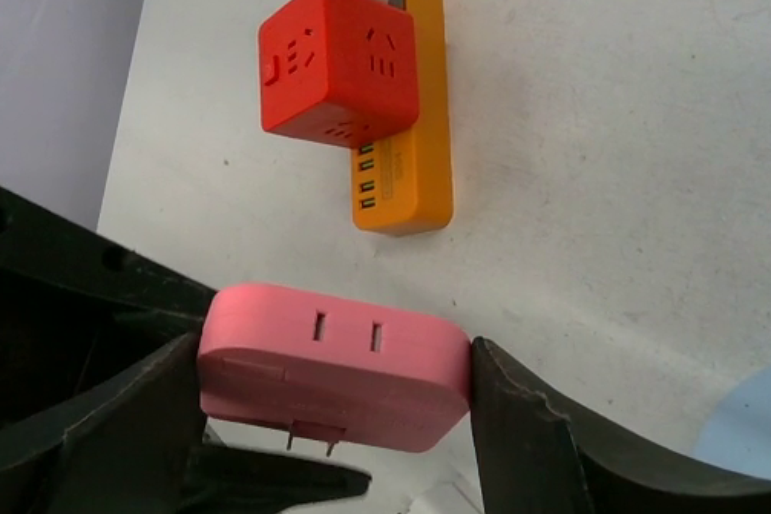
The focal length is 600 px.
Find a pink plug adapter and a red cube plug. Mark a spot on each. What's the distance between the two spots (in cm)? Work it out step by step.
Pink plug adapter: at (322, 367), depth: about 13.1 cm
Red cube plug: at (339, 48), depth: about 27.5 cm
Offset across the image: about 12.6 cm
Depth offset = 27.5 - 13.1 = 14.4 cm
Distance = sqrt(offset across the image^2 + depth offset^2) = sqrt(12.6^2 + 14.4^2) = 19.1 cm
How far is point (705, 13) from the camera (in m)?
0.241
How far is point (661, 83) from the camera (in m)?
0.253
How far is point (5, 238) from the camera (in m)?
0.157
